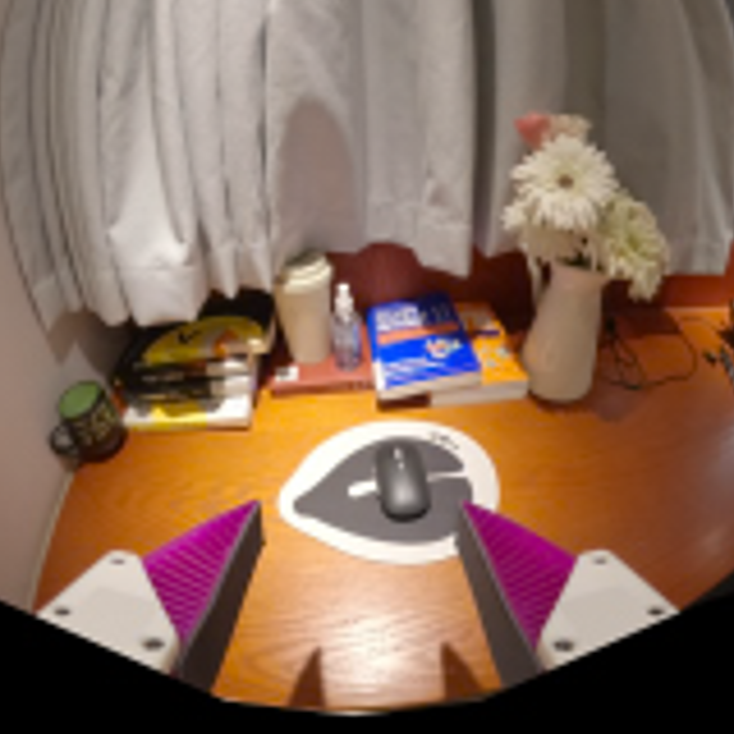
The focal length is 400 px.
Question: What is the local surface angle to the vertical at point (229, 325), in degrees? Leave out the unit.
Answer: 87

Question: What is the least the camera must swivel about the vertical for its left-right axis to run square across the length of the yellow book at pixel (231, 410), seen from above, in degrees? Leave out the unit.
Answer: 90

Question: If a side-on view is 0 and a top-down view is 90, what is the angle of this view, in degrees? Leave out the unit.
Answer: 40

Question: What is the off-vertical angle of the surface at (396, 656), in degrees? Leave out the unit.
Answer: 90

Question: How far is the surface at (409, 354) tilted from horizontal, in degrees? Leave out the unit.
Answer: 8

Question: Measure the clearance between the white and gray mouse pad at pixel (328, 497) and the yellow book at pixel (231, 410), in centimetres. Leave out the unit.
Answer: 10.6

